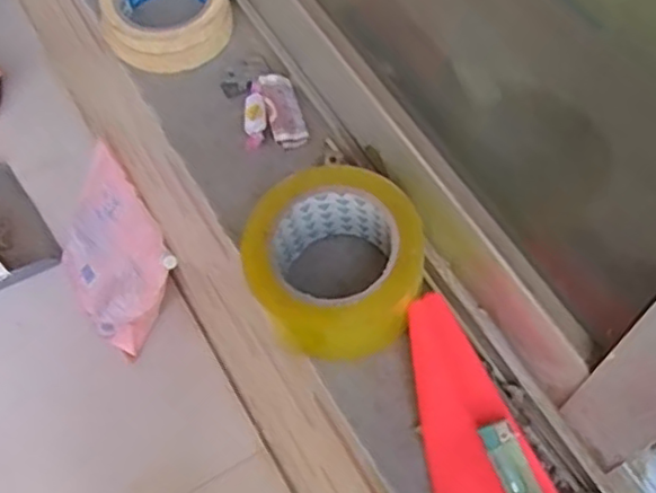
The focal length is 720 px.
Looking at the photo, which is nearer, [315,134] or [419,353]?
[419,353]

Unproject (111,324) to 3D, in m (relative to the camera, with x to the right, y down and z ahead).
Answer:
(-0.410, 0.148, 1.394)

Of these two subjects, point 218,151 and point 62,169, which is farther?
point 62,169

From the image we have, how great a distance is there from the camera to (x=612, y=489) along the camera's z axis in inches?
15.75

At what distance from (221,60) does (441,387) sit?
0.33m

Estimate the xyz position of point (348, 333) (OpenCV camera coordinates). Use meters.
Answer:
(0.013, 0.054, 0.444)

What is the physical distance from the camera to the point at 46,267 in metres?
1.57

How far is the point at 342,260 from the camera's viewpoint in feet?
1.69

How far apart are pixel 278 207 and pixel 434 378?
145 mm

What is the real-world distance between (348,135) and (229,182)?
0.320 feet

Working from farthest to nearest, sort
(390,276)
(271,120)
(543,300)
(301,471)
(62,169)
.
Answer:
(62,169), (301,471), (271,120), (390,276), (543,300)

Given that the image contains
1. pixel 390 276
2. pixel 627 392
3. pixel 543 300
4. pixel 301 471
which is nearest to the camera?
pixel 627 392

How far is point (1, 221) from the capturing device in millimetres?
1662

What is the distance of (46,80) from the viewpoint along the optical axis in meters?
1.81

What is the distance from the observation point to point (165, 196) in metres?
1.17

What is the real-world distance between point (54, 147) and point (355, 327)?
5.156ft

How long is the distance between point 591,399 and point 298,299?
17.7 centimetres

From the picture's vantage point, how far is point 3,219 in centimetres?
166.4

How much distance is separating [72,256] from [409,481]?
3.995 feet

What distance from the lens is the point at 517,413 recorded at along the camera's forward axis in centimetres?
43.9

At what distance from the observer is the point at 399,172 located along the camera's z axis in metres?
0.48

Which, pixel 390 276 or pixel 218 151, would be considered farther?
pixel 218 151

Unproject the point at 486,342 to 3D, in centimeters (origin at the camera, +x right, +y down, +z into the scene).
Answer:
(10.2, 6.2, 45.7)
